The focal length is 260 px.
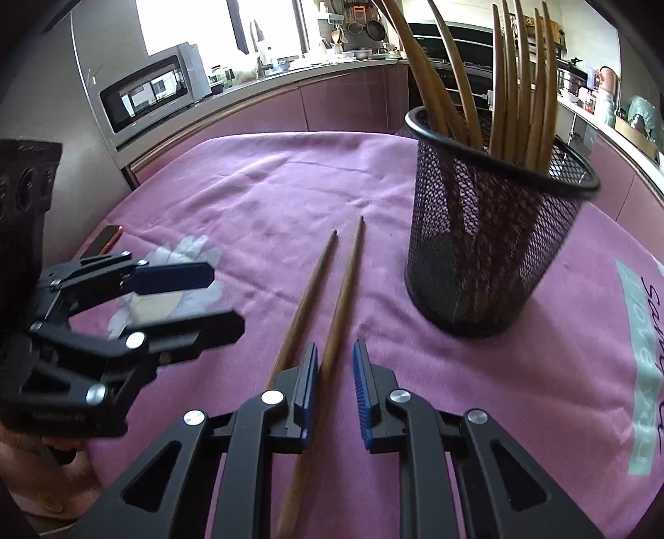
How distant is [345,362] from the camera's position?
4.88 inches

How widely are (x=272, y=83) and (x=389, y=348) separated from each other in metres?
0.930

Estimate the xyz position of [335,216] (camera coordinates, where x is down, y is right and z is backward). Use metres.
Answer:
(-0.056, 0.001, -0.197)

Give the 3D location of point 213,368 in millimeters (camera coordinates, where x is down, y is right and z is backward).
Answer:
(47, -69, -129)

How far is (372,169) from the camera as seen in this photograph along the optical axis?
237 mm

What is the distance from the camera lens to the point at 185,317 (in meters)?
0.090

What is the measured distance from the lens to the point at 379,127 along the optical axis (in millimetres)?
1578

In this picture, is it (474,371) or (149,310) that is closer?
(474,371)

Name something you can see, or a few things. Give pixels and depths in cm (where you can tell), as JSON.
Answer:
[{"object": "pink cloth", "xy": [266, 195], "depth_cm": 23.3}, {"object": "black mesh holder", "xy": [494, 249]}]

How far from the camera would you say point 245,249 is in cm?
18.7

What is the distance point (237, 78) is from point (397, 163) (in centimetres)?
138.2

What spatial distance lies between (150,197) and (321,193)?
28.4 cm

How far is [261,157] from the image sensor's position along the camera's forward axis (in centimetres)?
29.7

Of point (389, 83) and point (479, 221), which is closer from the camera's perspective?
point (479, 221)

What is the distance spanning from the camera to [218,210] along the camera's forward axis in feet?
0.758

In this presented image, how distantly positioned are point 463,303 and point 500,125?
9.4 centimetres

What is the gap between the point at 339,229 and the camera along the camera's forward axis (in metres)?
0.186

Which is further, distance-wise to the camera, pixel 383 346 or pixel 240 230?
pixel 240 230
